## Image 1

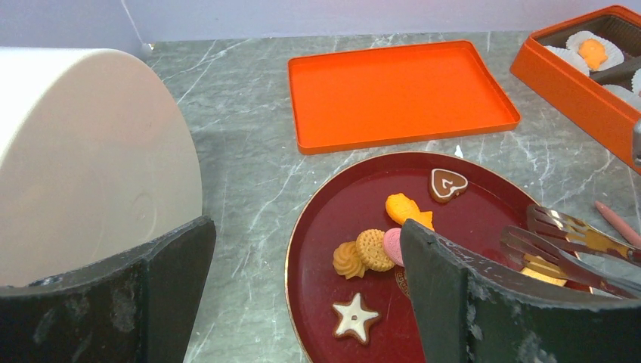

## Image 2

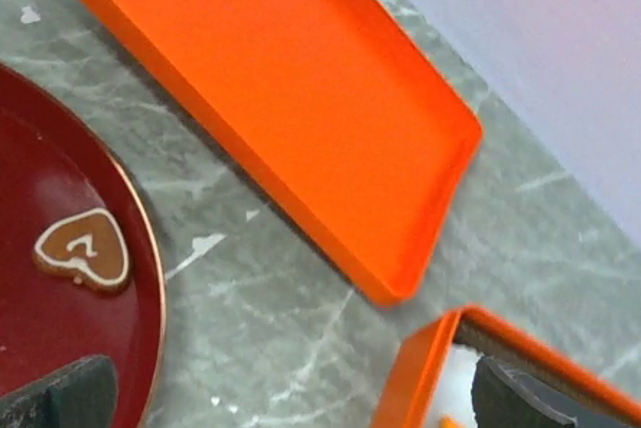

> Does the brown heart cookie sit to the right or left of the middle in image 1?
Right.
